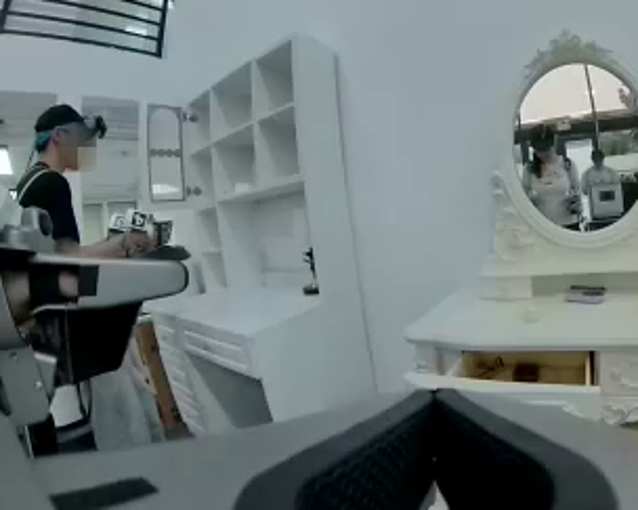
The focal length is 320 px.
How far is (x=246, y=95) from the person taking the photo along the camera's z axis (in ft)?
5.74

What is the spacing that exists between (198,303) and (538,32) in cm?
191.7

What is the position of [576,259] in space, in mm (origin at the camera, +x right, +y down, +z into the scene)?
(788, 26, 771)

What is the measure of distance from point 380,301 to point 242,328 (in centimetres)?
61.1

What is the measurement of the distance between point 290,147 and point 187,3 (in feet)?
7.66

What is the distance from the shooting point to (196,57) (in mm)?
2414

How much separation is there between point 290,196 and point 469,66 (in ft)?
3.55

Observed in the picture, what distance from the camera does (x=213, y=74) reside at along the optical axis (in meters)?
2.22

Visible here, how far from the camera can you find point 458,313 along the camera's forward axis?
33.96 inches

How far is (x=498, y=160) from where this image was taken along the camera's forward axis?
90.8 cm

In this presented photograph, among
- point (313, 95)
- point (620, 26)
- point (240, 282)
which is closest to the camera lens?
point (620, 26)

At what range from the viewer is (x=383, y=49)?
1.20 meters

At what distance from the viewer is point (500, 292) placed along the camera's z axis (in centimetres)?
86.9

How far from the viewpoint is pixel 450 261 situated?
115.1cm

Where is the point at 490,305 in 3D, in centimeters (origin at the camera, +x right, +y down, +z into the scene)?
(50.6, 16.3, 85.9)

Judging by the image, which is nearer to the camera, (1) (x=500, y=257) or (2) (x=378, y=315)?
(1) (x=500, y=257)

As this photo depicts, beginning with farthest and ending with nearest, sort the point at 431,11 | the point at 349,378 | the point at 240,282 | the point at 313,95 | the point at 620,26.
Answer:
1. the point at 240,282
2. the point at 349,378
3. the point at 313,95
4. the point at 431,11
5. the point at 620,26

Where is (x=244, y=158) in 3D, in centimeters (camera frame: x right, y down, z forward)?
(-44.6, -54.6, 185.8)

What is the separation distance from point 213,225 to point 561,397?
1.89 meters

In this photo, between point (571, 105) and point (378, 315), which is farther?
point (378, 315)

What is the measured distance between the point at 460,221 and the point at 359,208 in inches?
19.09

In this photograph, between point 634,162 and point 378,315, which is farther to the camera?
point 378,315

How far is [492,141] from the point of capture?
94.6 cm
